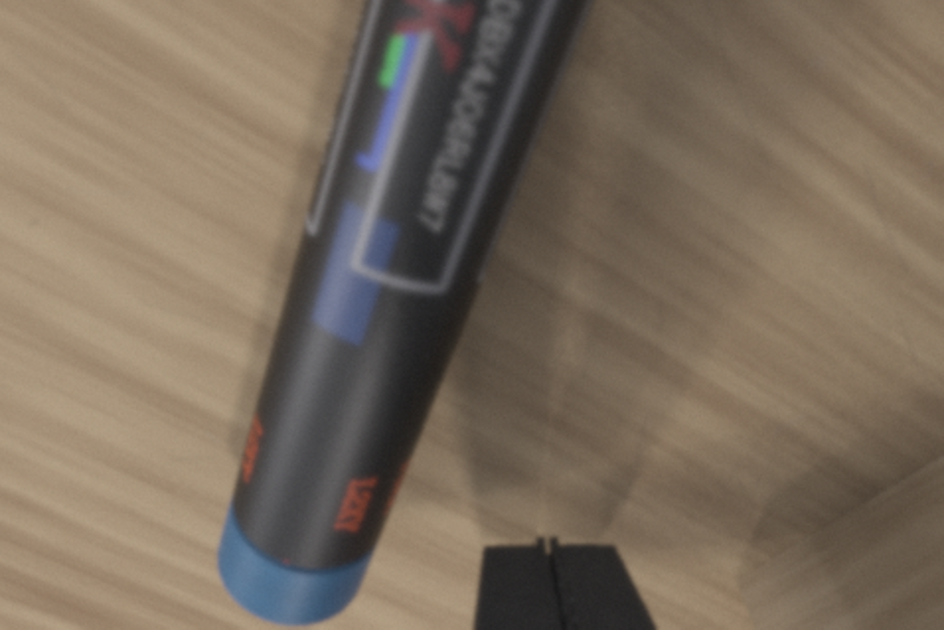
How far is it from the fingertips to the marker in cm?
6.2 cm
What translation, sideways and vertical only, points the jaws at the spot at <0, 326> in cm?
6.6 cm to the left, then 3.5 cm up
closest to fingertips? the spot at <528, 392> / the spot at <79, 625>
the spot at <528, 392>
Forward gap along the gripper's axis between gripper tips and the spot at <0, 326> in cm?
0.6 cm
